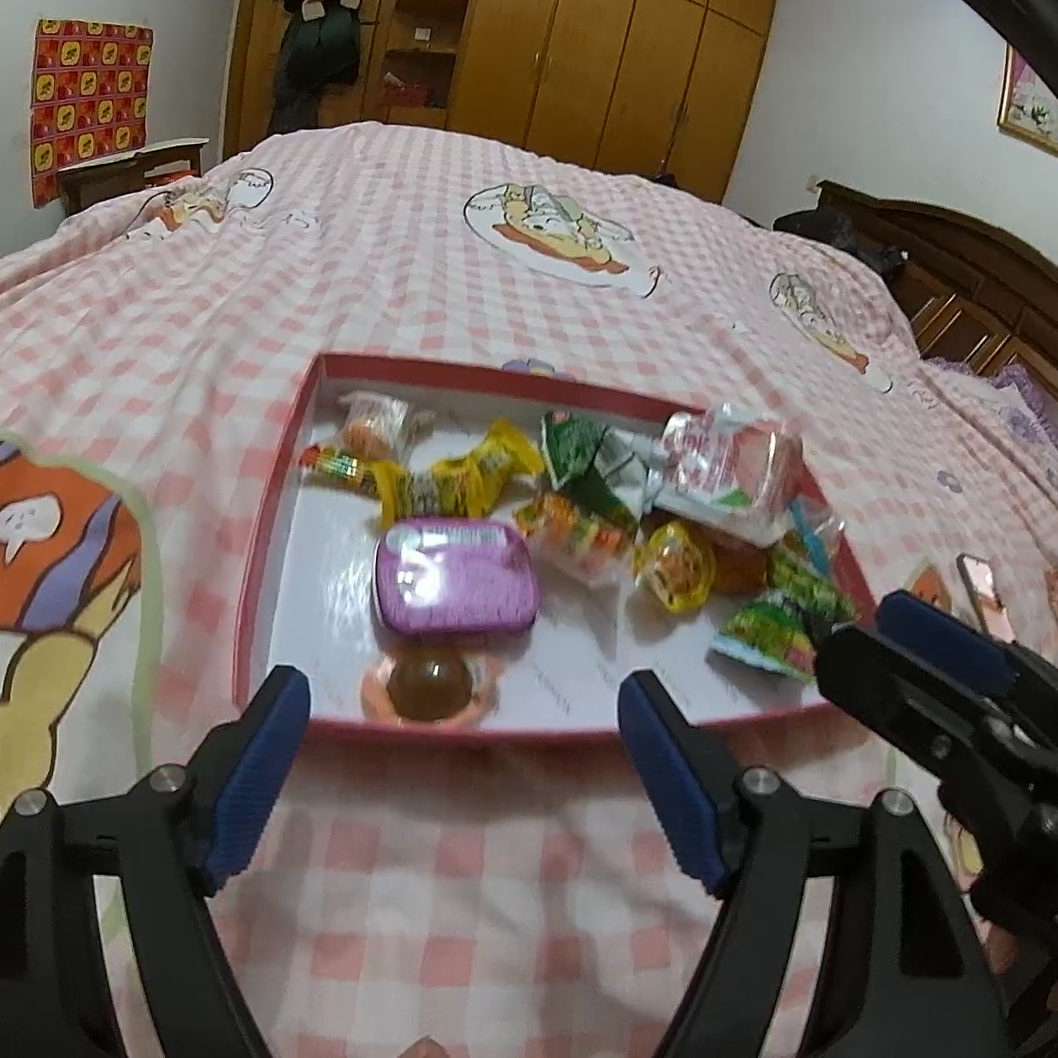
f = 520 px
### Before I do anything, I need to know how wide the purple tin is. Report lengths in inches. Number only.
2.3

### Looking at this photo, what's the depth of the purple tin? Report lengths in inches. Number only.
7.1

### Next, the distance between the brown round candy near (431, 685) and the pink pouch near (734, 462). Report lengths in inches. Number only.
6.5

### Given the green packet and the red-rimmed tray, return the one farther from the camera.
green packet

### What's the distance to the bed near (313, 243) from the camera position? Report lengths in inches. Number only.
17.0

